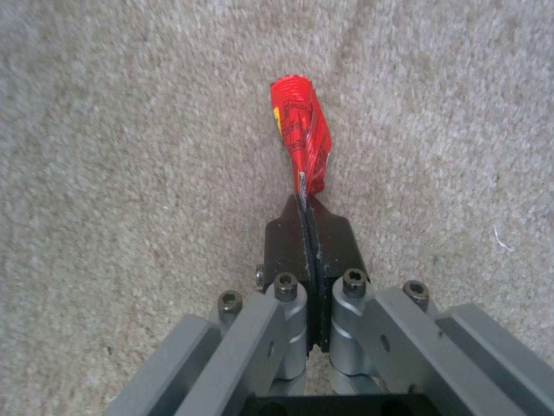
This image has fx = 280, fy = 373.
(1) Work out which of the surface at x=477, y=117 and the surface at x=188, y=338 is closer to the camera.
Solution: the surface at x=188, y=338
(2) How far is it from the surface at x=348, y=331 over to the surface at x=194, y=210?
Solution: 0.103 m
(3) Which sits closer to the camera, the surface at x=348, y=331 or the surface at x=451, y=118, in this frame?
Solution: the surface at x=348, y=331
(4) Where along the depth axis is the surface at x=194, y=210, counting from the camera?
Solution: 0.161 m
